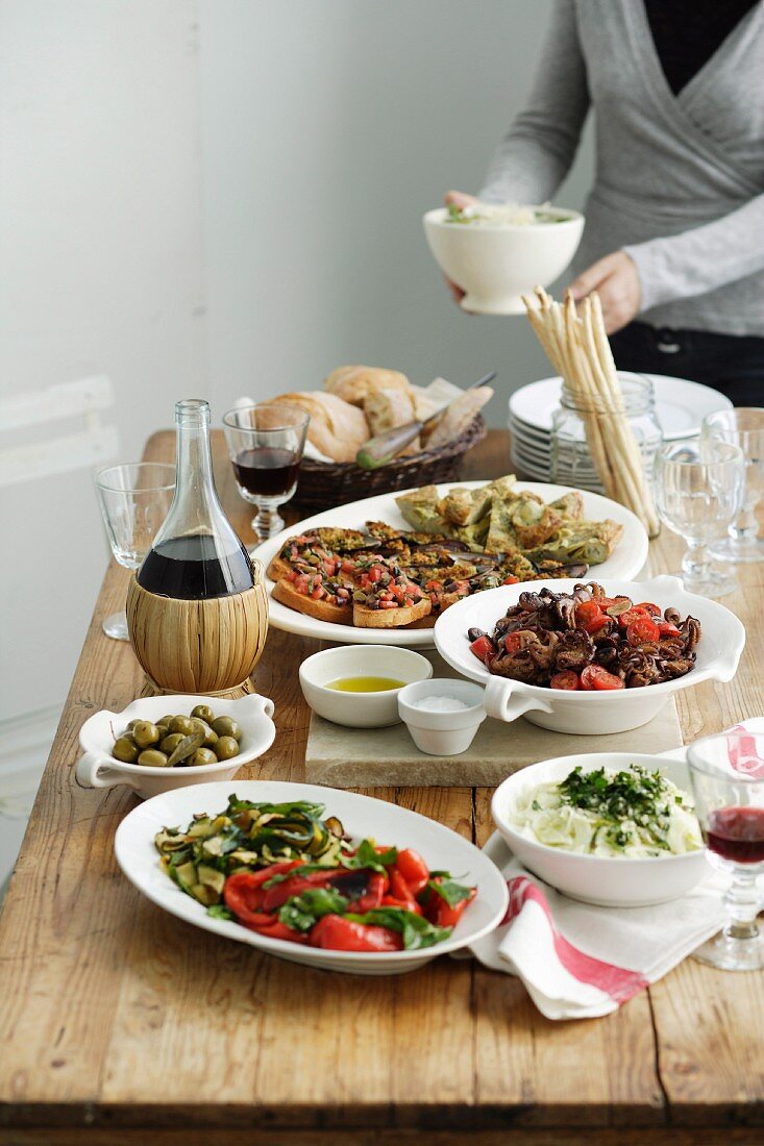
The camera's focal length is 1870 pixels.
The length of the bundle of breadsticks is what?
1.1 ft
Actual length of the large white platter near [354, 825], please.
1.0 ft
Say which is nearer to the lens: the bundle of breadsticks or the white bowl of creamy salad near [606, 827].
the white bowl of creamy salad
